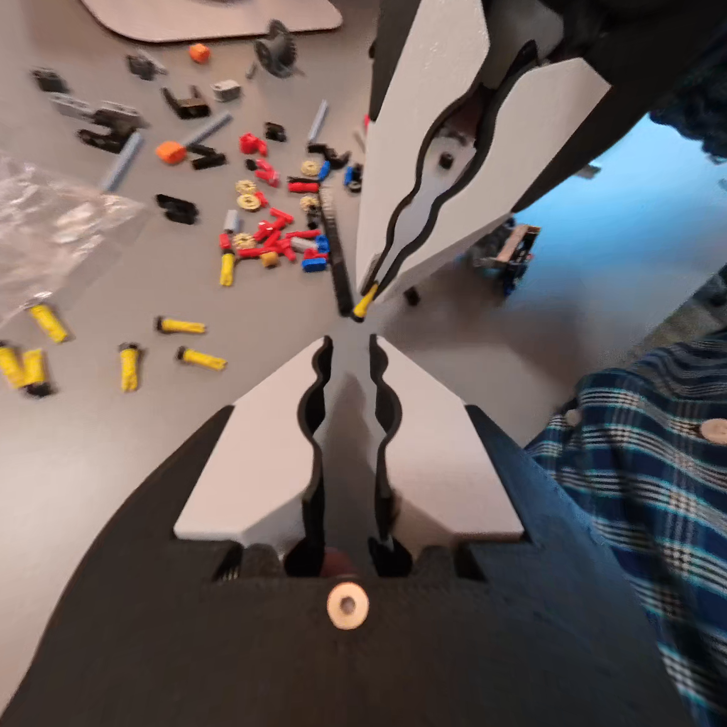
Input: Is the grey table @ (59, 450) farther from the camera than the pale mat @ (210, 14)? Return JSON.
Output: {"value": false}
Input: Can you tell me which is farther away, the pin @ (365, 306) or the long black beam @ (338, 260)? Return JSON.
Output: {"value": "long black beam"}
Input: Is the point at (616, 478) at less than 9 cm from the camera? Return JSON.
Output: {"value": false}
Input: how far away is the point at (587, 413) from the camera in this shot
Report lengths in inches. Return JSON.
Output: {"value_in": 6.9}
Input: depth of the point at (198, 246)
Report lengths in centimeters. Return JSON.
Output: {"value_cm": 19.6}
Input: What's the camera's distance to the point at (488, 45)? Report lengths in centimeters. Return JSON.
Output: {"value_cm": 10.6}
